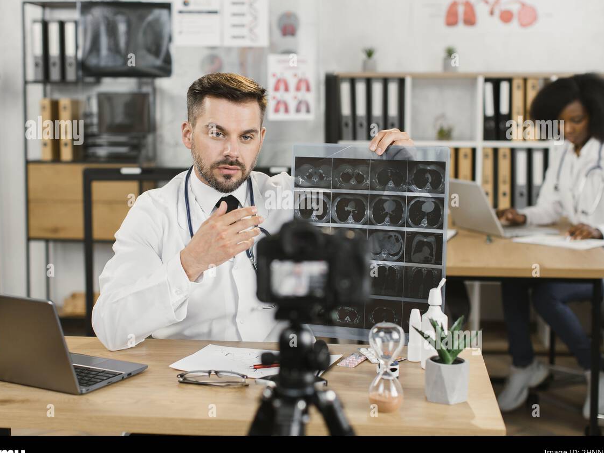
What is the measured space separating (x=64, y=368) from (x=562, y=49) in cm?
370

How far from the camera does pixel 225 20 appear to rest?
3898 mm

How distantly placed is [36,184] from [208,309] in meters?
2.58

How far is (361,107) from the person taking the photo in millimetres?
3924

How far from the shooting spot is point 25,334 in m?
1.21

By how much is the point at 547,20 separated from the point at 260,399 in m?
3.84

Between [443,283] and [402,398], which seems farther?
[443,283]

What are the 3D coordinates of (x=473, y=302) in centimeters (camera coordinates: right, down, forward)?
(100, 44, 397)

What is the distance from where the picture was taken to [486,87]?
388 centimetres

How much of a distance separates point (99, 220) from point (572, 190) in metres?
2.53

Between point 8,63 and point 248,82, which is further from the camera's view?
point 8,63

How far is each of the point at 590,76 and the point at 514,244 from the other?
3.31 ft

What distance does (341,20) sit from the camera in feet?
13.7

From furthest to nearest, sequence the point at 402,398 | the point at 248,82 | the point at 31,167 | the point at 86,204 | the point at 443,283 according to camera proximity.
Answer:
1. the point at 31,167
2. the point at 86,204
3. the point at 248,82
4. the point at 443,283
5. the point at 402,398

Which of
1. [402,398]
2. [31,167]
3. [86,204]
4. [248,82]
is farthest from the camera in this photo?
[31,167]

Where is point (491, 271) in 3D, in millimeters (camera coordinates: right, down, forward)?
(677, 161, 2440)

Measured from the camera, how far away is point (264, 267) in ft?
2.56

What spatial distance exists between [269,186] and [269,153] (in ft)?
6.88

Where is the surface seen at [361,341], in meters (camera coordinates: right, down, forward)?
(0.15, 0.30, 1.76)

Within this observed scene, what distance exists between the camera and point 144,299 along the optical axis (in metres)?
1.47

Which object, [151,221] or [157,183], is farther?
[157,183]

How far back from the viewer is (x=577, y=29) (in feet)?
13.3

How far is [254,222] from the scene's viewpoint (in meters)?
1.40
